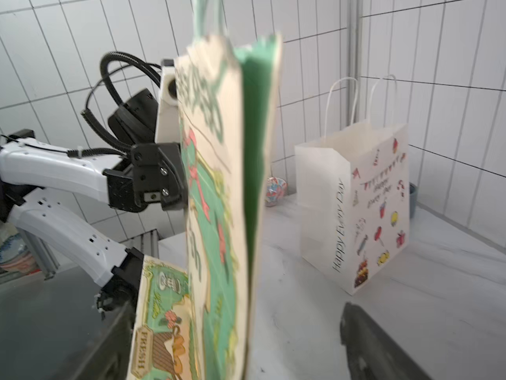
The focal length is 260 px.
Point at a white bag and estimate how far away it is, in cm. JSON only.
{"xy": [351, 166], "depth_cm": 42.0}
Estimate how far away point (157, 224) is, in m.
0.828
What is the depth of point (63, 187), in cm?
42.2
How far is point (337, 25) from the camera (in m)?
0.780
